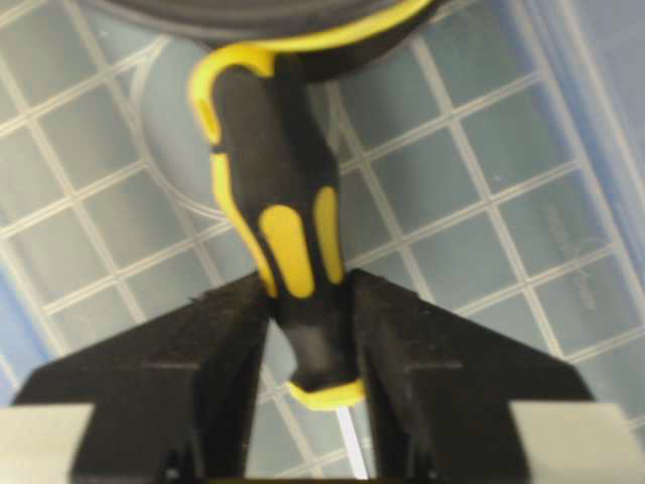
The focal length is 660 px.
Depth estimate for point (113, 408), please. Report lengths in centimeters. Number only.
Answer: 7.9
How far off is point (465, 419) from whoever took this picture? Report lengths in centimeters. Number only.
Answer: 7.8
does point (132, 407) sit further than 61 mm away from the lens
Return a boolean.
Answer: true
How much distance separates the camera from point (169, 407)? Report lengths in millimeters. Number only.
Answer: 80
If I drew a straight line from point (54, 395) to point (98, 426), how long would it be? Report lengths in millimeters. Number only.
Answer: 8
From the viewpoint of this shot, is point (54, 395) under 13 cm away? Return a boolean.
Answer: true
